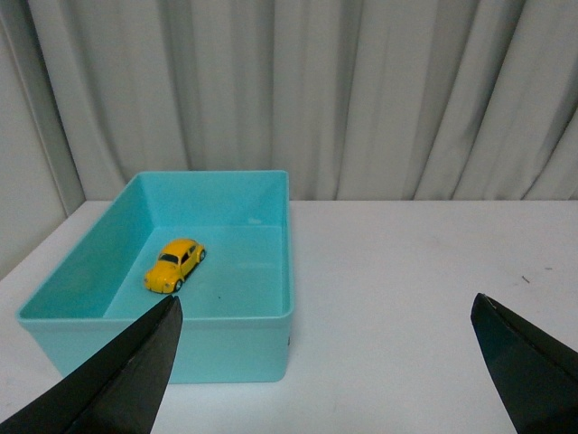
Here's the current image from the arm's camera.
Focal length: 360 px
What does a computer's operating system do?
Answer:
It manages the computer's hardware and lets other programs run.
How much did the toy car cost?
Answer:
I can't tell the toy car's price from the photo.
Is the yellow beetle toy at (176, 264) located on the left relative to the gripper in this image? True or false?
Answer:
True
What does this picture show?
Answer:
A small yellow toy car sits in an open teal box on a white surface, with a pale grey curtain behind it and dark gripper fingers at the lower edges.
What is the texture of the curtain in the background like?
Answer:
The curtain hangs in soft vertical folds.
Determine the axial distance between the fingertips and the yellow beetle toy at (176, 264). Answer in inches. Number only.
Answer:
11.7
